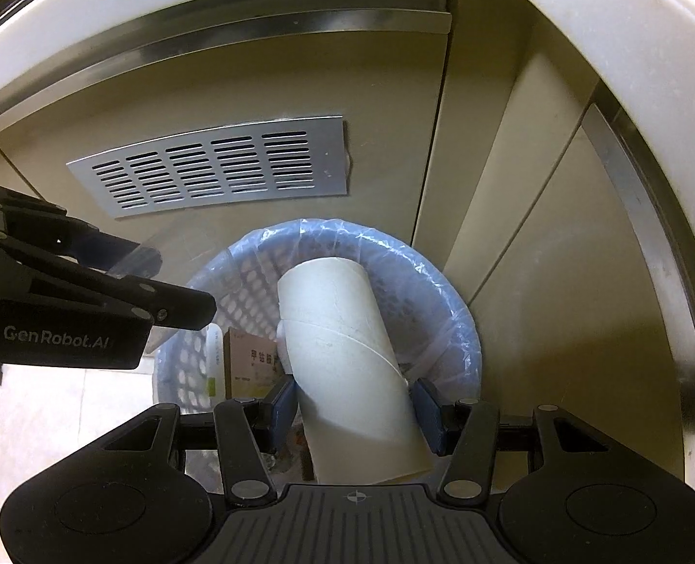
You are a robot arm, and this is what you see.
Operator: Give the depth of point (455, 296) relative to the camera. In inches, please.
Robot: About 10.5 in
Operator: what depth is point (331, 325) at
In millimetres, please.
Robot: About 142 mm
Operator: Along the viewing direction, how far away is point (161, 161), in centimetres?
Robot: About 23.8 cm
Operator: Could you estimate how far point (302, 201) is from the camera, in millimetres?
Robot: About 291 mm
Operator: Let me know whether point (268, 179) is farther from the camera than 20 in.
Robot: No
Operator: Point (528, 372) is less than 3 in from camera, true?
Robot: No
